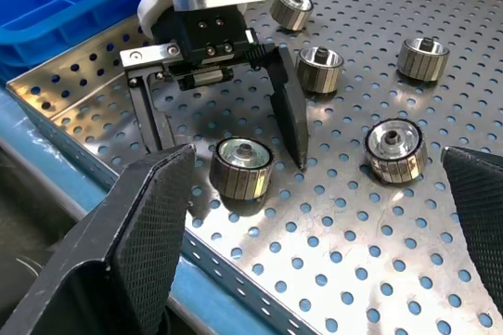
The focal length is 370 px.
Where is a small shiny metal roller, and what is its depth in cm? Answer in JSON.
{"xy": [241, 161], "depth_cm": 22.2}
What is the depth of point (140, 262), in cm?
6.6
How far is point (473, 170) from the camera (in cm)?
8.8
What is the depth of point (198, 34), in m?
0.20
